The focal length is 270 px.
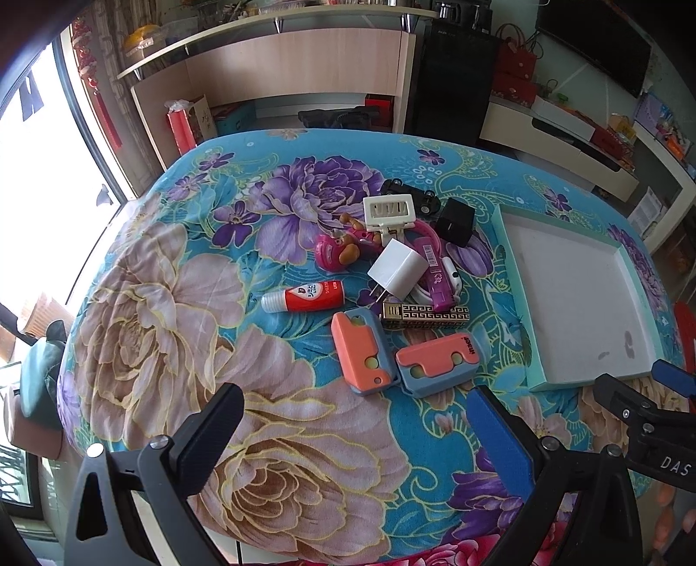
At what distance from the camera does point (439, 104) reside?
0.956 metres

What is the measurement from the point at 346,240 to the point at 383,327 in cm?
9.0

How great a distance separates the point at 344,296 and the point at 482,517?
0.791ft

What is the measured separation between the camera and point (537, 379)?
7.53 inches

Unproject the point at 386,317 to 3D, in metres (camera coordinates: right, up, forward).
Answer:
(0.028, -0.009, 0.222)

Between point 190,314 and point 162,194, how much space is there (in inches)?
10.33

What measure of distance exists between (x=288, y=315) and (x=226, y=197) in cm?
21.4

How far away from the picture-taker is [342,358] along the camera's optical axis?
0.206m

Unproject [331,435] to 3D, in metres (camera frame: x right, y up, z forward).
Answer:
(-0.017, -0.101, 0.191)

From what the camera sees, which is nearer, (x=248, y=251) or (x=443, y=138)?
(x=248, y=251)

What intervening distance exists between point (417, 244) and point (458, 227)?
0.065 meters

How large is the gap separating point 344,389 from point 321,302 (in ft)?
0.252

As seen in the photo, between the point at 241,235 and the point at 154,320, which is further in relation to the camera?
the point at 241,235

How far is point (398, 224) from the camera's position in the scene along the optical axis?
0.244m

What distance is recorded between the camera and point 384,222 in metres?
0.252

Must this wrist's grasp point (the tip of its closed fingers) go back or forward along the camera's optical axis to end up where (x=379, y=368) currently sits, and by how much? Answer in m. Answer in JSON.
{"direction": "forward", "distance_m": 0.069}

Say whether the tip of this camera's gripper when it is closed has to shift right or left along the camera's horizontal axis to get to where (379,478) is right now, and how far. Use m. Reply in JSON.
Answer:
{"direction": "right", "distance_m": 0.021}

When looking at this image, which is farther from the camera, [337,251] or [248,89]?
[248,89]

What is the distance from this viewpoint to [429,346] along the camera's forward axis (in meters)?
0.209

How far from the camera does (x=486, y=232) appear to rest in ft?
1.003

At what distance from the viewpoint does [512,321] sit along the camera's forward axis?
24.3 cm

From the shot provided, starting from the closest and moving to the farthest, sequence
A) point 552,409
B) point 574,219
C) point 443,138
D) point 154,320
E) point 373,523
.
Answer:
point 373,523, point 552,409, point 154,320, point 574,219, point 443,138

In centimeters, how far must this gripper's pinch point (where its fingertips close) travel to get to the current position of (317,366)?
9.4

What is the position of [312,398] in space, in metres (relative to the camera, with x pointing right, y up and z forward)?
(-0.032, -0.074, 0.205)

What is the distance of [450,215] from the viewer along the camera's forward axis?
27.8 cm

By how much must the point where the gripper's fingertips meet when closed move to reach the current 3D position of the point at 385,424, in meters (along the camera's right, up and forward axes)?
(0.026, -0.058, 0.065)

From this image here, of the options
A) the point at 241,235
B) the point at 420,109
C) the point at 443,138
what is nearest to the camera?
the point at 241,235
